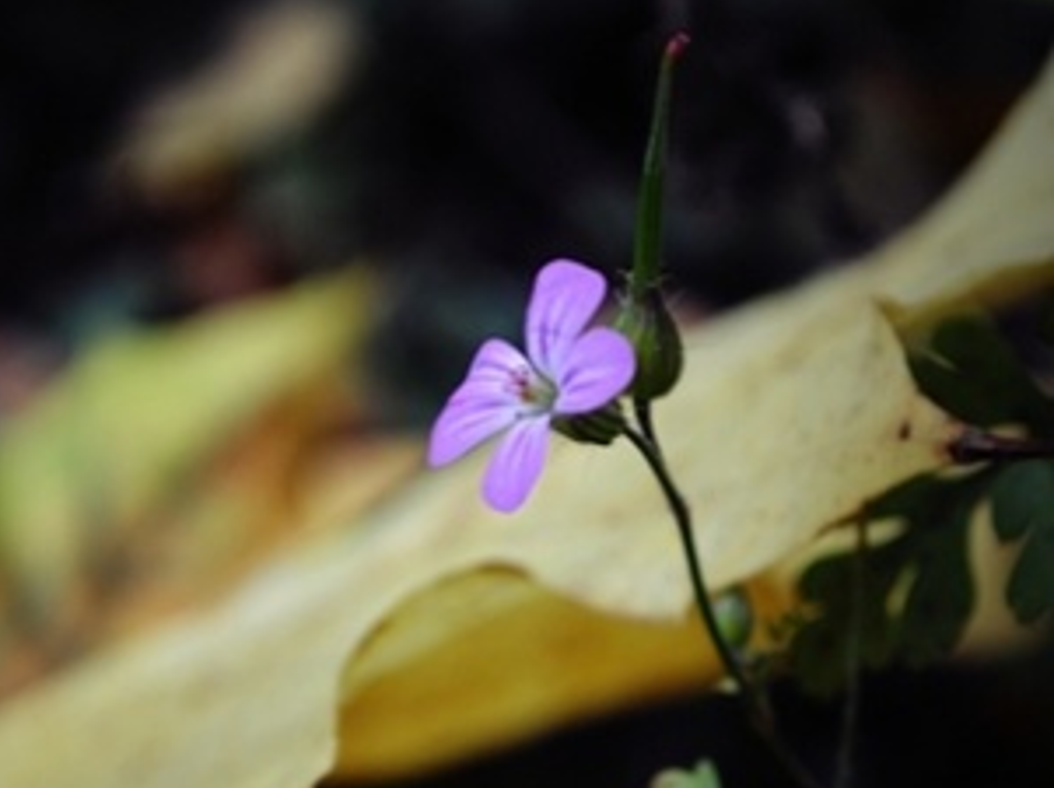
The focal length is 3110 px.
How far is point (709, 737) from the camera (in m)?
0.261
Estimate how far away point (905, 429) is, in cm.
18.7
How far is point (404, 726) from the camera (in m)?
0.234
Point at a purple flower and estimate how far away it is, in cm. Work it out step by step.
Pixel: (534, 383)
Edge pixels: (484, 499), (604, 281)
Size in pixels = sqrt((604 - 484)**2 + (499 - 281)**2) = 249 px
Actual size ~ 1.4 cm
Depth = focal length * actual size / size in pixels = 3110 * 1.4 / 249 = 17.5 cm
